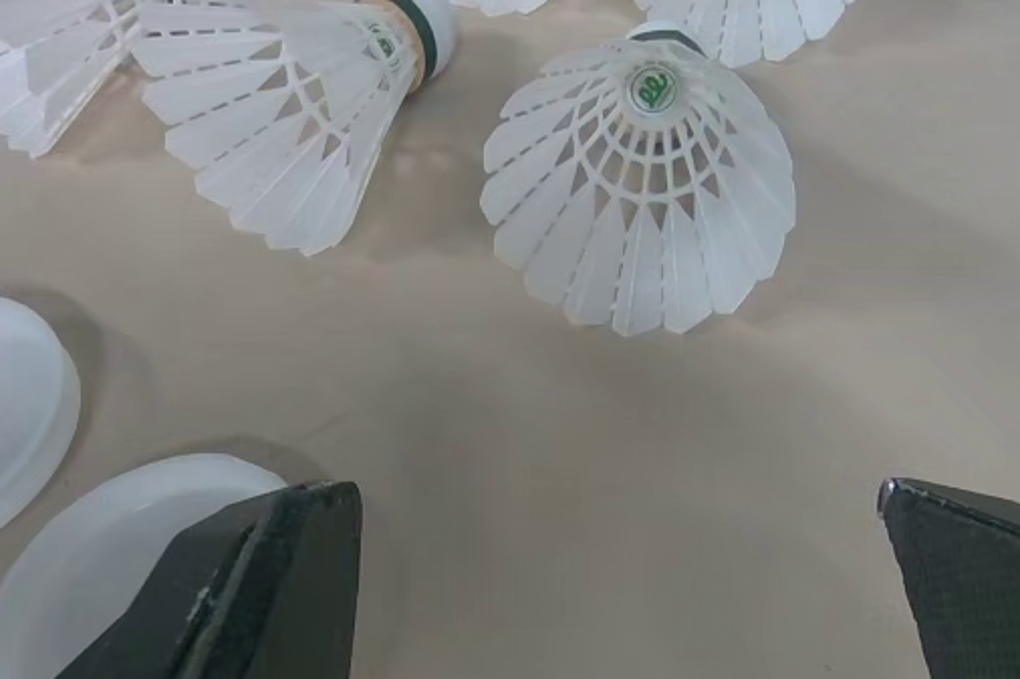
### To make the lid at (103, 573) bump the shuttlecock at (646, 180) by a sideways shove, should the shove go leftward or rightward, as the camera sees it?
Rightward.

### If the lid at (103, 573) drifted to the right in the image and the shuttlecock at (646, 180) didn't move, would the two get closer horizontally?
Yes.

